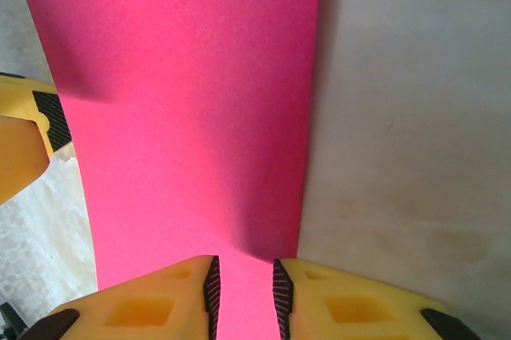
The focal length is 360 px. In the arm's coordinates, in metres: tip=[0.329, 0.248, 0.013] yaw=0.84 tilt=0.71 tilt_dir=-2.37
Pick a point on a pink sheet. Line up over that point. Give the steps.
Pink sheet: at (174, 20)
Where the gripper would land: (260, 263)
Gap right in the image ~ -0.025 m
Gap up in the image ~ 0.061 m
Image right, in the arm's axes = (cos(yaw), sin(yaw)) = (cos(0.84), sin(0.84)) = (0.667, 0.745)
Image up, in the arm's axes = (-sin(yaw), cos(yaw)) = (-0.745, 0.667)
Move = gap right * image right + gap up * image up = -0.025 * (0.667, 0.745) + 0.061 * (-0.745, 0.667) = (-0.062, 0.022) m
Target = tip + move = (0.329, 0.248) + (-0.062, 0.022) = (0.267, 0.270) m
Length of the move = sqrt((-0.062)**2 + 0.022**2) = 0.066 m
Lined up before the move (within 0.02 m)? 0.066 >= 0.02, so no
